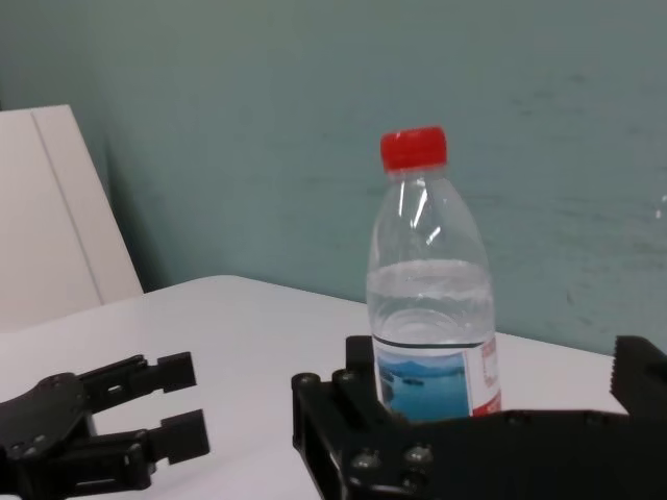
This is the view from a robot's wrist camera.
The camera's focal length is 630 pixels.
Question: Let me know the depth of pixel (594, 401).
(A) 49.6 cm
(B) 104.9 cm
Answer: A

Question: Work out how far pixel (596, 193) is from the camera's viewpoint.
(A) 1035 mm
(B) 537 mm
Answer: B

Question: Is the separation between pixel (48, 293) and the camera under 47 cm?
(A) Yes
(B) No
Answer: B

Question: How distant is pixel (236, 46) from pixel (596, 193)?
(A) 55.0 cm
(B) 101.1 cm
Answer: A

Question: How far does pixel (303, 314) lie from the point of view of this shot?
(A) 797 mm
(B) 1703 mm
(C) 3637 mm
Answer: A

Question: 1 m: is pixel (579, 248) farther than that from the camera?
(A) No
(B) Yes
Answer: A

